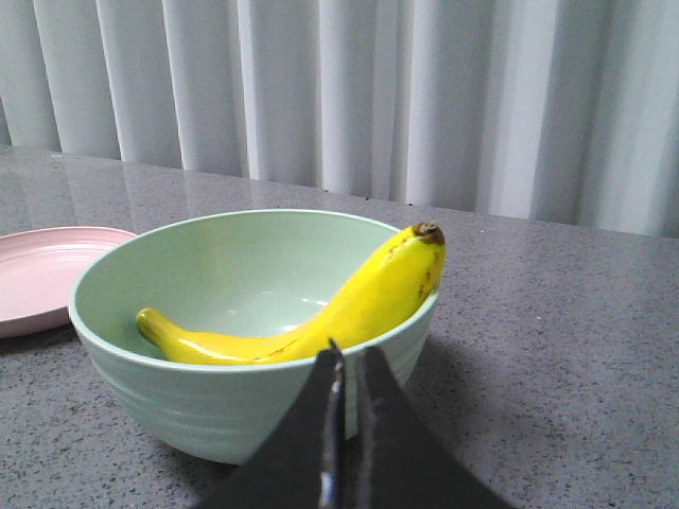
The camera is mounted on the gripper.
### Between the spot at pixel (62,297) and the spot at pixel (254,118), how far is it?
A. 93.7 centimetres B. 43.9 centimetres C. 200.3 centimetres D. 428.0 centimetres
B.

### What is the Euclidean distance between the spot at pixel (488,296) and the spot at pixel (313,48)?
A. 31.2 centimetres B. 66.8 centimetres C. 45.7 centimetres D. 21.3 centimetres
C.

### Is the spot at pixel (254,118) more in the foreground than the spot at pixel (62,297)?
A. No B. Yes
A.

### For this image, determine the depth of the spot at pixel (313,48).
A. 73.5 centimetres B. 35.8 centimetres
A.

### What is the distance between the camera and the spot at pixel (11,246)?
A. 12.3 centimetres B. 50.8 centimetres C. 25.0 centimetres
B.

